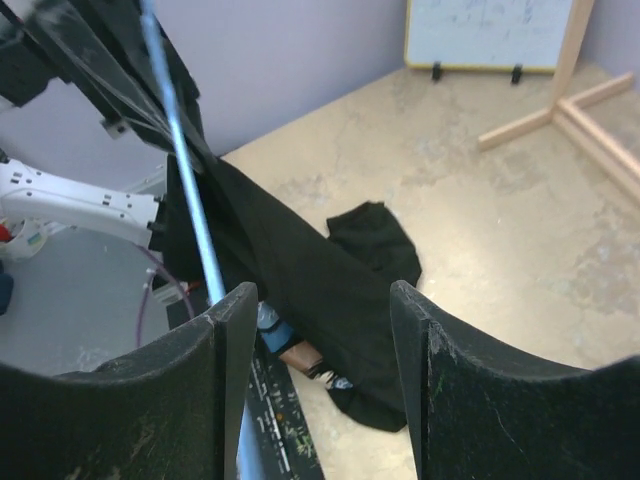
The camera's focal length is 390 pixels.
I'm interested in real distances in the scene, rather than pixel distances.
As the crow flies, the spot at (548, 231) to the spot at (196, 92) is 50 centimetres.
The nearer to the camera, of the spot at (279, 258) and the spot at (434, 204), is the spot at (279, 258).
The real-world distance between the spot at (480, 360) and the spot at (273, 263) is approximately 33 centimetres.
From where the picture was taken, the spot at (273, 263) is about 39 centimetres away.
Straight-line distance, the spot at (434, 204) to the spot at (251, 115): 44 centimetres.
